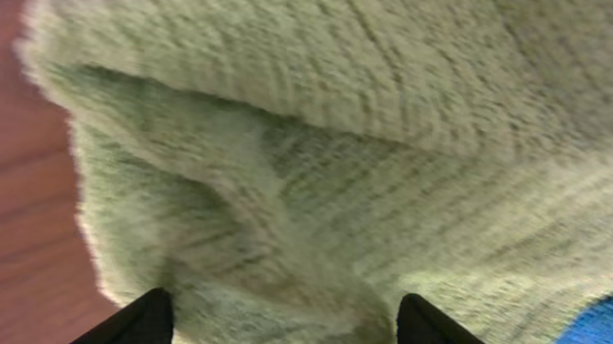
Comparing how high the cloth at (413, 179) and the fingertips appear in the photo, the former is higher.
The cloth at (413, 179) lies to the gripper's right.
